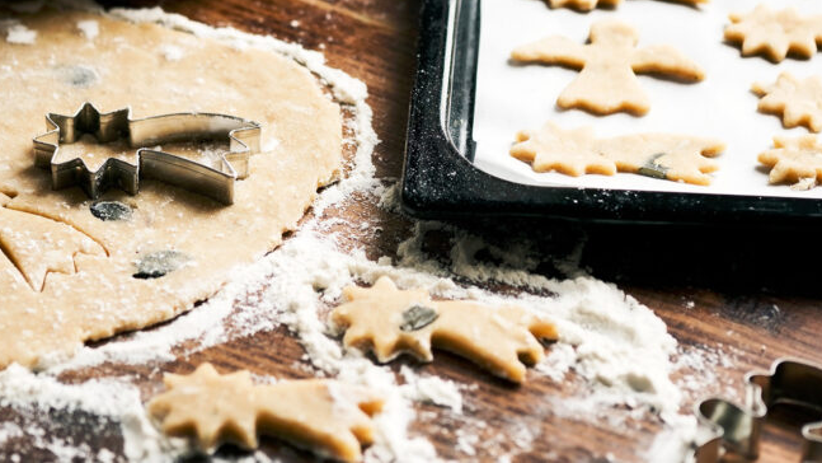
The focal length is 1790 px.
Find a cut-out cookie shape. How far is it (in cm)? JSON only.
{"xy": [441, 327], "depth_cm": 49.1}
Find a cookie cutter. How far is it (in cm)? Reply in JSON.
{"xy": [145, 152], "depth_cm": 53.1}
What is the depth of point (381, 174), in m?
0.55
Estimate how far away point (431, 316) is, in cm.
49.5
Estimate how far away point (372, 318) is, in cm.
49.3
